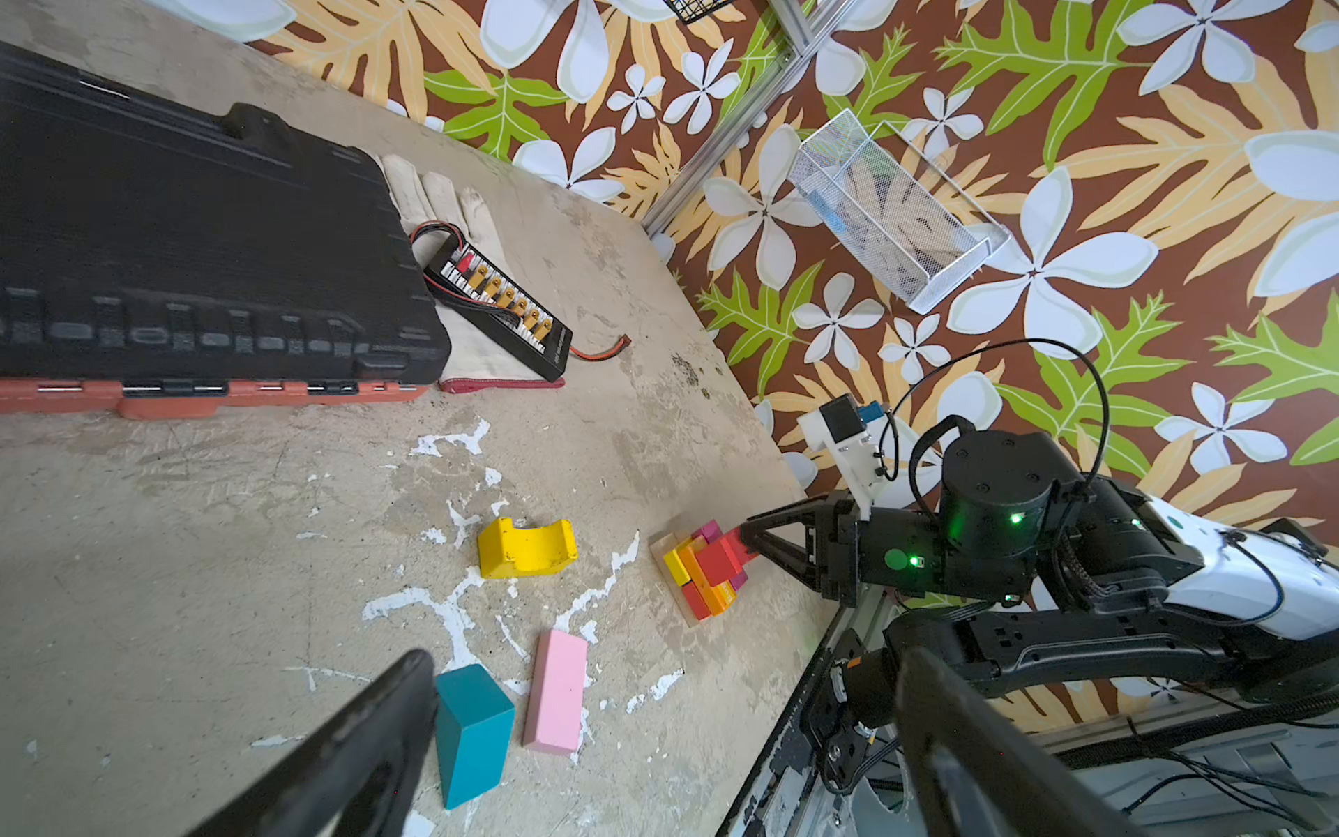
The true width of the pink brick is 3 cm.
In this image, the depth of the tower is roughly 40 cm.
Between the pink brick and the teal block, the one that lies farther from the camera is the pink brick.
